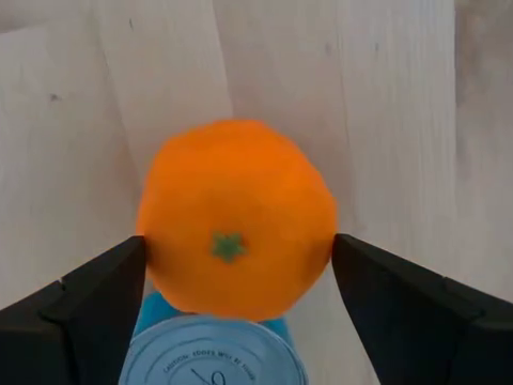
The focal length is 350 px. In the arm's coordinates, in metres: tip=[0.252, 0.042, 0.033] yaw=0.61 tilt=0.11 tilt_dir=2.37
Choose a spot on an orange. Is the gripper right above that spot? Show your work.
Orange: pixel (234, 220)
Spot straight below the gripper: (244, 248)
Error right in the image ≈ -0.004 m
Error up in the image ≈ 0.011 m
Image right, in the arm's axes = (cos(yaw), sin(yaw)) = (cos(0.61), sin(0.61)) = (0.820, 0.573)
Image up, in the arm's axes = (-sin(yaw), cos(yaw)) = (-0.573, 0.820)
Move = error right * image right + error up * image up = -0.004 * (0.820, 0.573) + 0.011 * (-0.573, 0.820) = (-0.010, 0.007) m
New position = tip + move = (0.252, 0.042) + (-0.010, 0.007) = (0.242, 0.049) m
Distance to move = sqrt((-0.010)^2 + 0.007^2) = 0.012 m
Lined up (within 0.02 m)? 0.012 < 0.02, so yes
